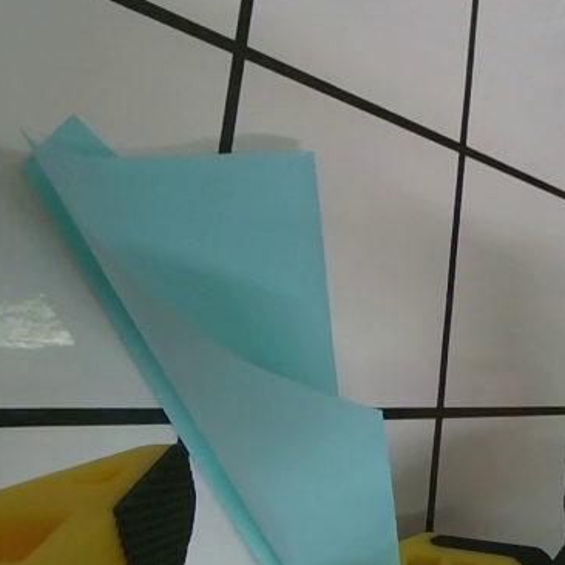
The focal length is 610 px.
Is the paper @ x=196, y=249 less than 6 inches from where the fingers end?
Yes.
